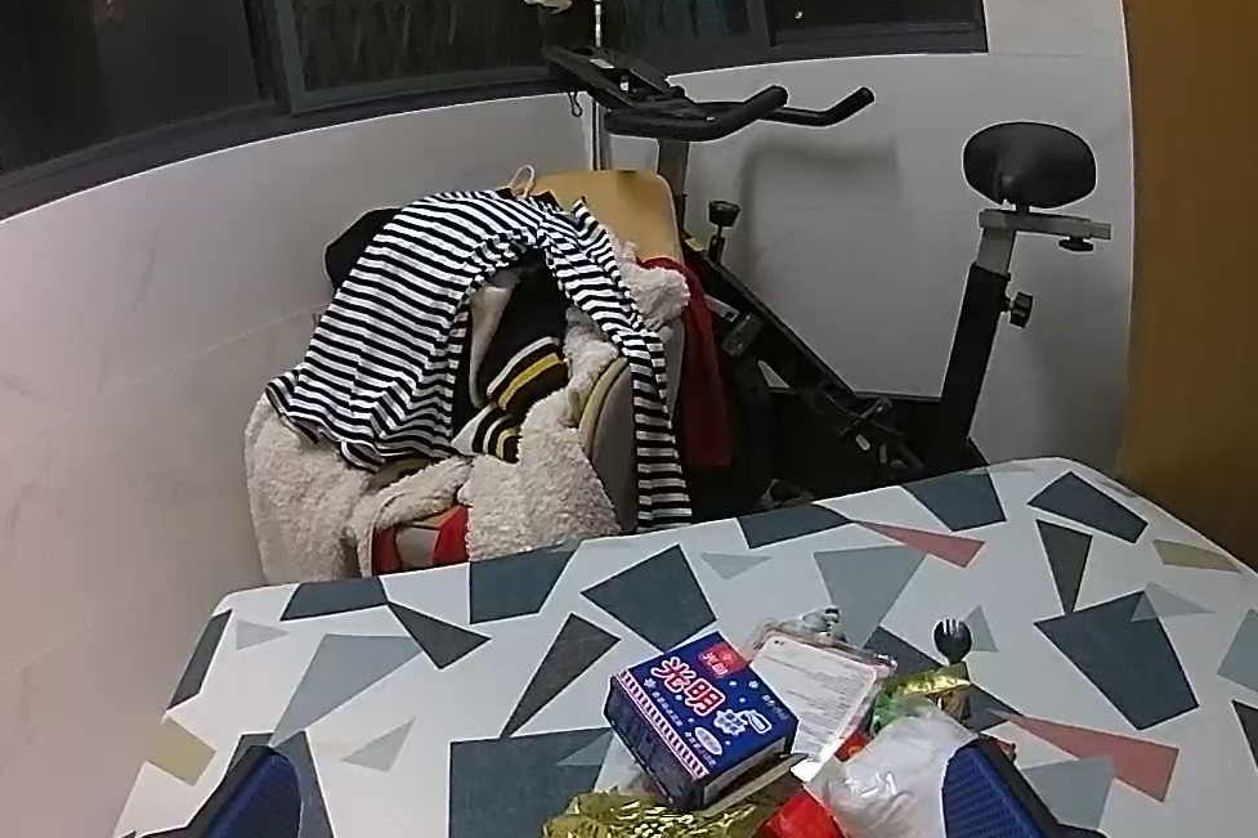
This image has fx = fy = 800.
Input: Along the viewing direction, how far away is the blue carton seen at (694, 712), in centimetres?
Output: 44.1
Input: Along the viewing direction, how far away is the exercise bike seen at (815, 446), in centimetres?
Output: 133.5
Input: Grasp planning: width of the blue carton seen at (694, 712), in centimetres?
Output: 8.6
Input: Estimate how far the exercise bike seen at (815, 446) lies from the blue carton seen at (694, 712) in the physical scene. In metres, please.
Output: 0.973
